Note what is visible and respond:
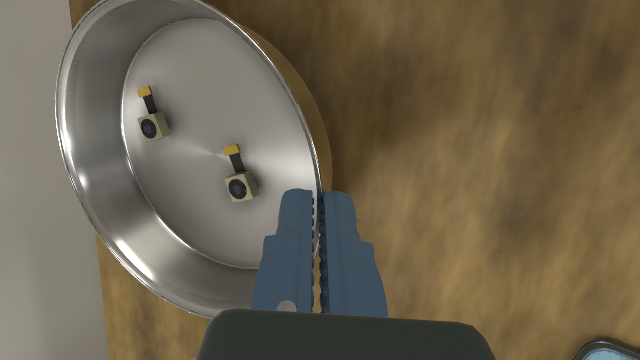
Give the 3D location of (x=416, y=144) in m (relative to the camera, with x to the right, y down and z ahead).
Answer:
(0.045, -0.017, 0.205)

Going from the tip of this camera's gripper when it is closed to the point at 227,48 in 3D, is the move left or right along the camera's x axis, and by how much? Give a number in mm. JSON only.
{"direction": "left", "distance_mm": 39}

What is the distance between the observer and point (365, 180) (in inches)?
8.60

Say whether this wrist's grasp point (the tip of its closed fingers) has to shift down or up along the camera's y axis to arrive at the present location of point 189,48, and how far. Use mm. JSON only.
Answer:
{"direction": "up", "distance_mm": 72}

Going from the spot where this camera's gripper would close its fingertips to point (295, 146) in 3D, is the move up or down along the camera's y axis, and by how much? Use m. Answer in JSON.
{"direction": "up", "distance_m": 0.026}

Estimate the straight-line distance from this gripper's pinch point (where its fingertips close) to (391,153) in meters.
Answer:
0.060

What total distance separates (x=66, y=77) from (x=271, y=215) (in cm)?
11.6

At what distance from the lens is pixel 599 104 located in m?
0.178

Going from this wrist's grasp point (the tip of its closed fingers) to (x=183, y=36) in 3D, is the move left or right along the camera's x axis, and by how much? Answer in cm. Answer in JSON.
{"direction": "left", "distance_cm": 6.1}

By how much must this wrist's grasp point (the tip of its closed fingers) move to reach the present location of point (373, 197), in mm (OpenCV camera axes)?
(28, -3, 52)

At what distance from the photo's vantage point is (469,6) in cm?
18.0

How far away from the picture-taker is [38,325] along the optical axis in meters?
0.686

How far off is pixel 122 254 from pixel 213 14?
0.143m

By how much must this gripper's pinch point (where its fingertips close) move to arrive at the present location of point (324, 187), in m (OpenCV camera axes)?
(0.003, -0.009, 0.004)

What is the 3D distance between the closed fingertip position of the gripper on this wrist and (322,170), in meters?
0.015

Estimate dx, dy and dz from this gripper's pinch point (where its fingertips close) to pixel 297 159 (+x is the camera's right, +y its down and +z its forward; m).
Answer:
(-0.009, -0.021, 0.027)

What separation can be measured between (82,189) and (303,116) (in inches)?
5.74

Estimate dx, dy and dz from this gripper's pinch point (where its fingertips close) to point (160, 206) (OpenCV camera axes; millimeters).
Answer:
(-89, 4, 81)

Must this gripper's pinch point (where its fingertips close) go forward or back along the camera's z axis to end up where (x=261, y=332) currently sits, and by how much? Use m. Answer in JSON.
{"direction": "back", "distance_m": 0.123}

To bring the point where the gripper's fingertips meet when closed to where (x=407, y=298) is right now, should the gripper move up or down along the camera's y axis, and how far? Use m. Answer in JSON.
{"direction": "down", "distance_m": 0.052}
